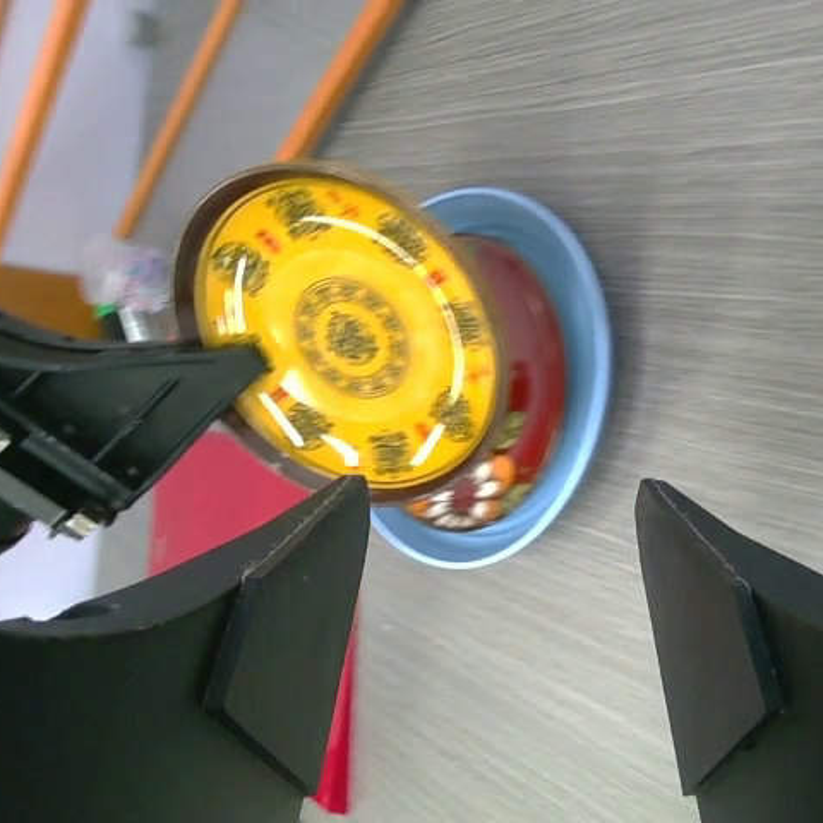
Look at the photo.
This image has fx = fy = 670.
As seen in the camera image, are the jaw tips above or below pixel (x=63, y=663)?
above
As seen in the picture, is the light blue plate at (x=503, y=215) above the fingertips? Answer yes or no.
yes
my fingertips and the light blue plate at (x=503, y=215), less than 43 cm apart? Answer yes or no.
yes
